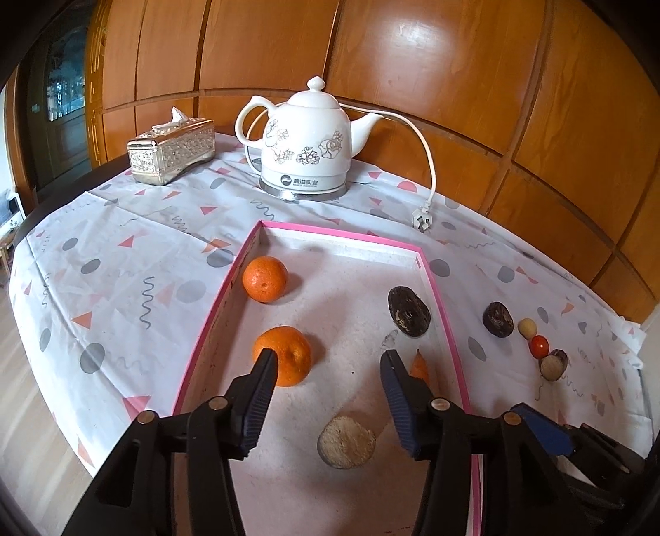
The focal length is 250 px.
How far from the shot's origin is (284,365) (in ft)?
0.488

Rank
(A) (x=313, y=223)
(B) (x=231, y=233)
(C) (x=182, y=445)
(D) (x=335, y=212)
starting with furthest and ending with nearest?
1. (D) (x=335, y=212)
2. (A) (x=313, y=223)
3. (B) (x=231, y=233)
4. (C) (x=182, y=445)

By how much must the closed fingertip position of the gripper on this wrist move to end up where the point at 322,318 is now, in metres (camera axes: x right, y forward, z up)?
(-0.004, 0.087, 0.008)

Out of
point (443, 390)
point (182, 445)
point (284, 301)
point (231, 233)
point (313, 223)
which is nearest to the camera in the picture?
point (182, 445)

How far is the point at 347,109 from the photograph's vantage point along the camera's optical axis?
41.3cm

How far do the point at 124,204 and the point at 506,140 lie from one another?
2.292 ft

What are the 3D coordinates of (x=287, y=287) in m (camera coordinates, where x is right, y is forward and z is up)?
(-0.038, 0.237, 0.000)

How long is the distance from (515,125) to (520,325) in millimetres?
362

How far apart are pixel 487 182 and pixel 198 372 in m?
0.538

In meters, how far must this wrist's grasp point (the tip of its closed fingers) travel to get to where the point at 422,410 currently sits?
0.066

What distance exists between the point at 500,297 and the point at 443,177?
0.872 ft

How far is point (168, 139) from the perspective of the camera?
0.333 metres

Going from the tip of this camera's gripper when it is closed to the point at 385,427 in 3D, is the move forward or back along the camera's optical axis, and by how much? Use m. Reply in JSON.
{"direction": "forward", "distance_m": 0.026}

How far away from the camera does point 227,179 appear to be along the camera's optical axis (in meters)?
0.386

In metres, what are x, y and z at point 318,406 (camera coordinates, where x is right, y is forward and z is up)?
(-0.007, 0.162, -0.082)

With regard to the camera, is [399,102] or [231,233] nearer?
[231,233]

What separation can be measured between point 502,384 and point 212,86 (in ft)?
2.677

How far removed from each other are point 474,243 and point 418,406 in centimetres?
40.0

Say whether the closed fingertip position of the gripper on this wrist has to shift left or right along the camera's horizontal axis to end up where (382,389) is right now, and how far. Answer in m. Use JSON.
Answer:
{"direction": "right", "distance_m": 0.041}

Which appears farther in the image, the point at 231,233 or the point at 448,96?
the point at 448,96

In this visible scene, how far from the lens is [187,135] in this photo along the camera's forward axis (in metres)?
0.368

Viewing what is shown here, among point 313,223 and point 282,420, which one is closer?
point 282,420

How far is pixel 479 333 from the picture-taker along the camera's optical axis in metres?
0.238

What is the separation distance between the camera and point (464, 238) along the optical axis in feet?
1.278

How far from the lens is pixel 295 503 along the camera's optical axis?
11.1 cm

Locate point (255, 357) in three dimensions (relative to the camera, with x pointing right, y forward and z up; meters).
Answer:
(-0.045, 0.150, -0.044)

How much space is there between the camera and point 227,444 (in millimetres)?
64
